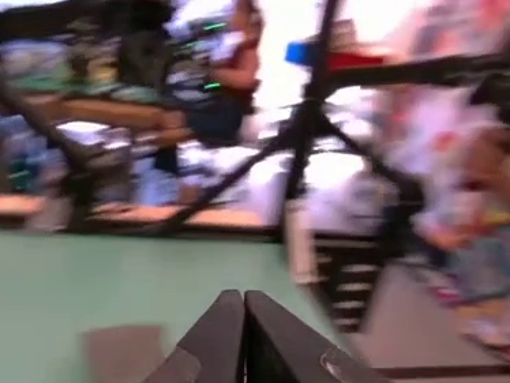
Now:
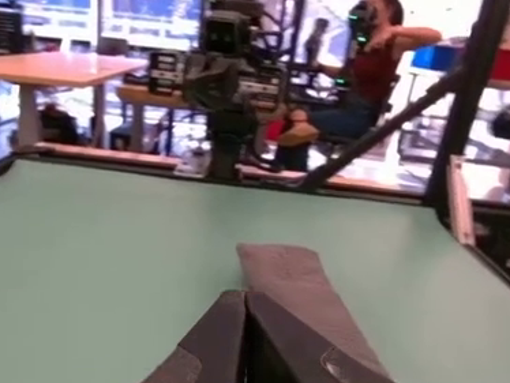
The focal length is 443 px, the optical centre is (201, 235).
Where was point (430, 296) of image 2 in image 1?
hidden
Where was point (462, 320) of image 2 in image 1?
hidden
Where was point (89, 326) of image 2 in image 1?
out of view
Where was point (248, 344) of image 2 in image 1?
on the gripper
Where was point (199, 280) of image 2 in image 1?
[45, 372]
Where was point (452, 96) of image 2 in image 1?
[288, 149]
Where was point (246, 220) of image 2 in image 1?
[101, 280]
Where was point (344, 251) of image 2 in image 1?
[194, 309]
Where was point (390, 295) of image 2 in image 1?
hidden
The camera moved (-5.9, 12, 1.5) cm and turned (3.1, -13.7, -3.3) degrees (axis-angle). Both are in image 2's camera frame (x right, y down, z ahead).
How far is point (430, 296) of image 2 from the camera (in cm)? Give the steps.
In image 1: hidden, so can't triangulate
Depth ≈ 49.8 cm
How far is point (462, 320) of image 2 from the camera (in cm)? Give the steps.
In image 1: hidden, so can't triangulate
Depth ≈ 45.6 cm
